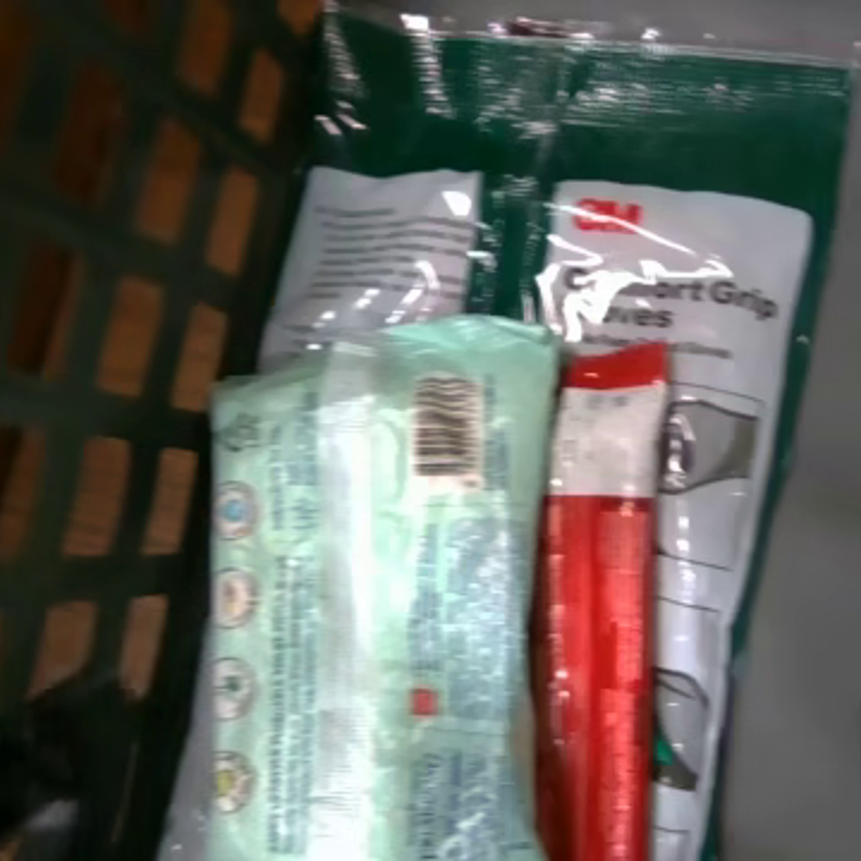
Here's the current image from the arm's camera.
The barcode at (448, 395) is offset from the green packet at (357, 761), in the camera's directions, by 18 mm right, 76 mm up and 8 mm forward.
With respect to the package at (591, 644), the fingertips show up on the left side of the frame.
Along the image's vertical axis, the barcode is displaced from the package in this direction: up.
